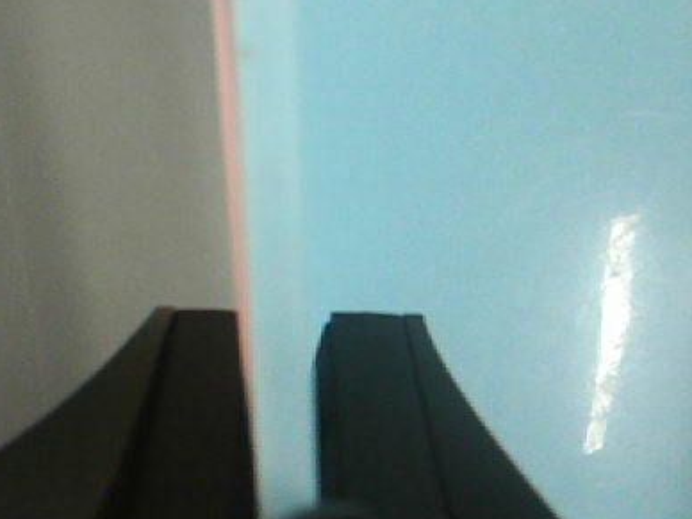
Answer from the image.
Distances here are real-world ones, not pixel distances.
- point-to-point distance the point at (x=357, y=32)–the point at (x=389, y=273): 5.5 cm
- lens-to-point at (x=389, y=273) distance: 20.4 cm
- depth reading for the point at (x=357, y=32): 18.6 cm
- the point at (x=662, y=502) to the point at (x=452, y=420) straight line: 13.6 cm
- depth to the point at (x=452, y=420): 9.6 cm
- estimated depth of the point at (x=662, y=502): 21.3 cm
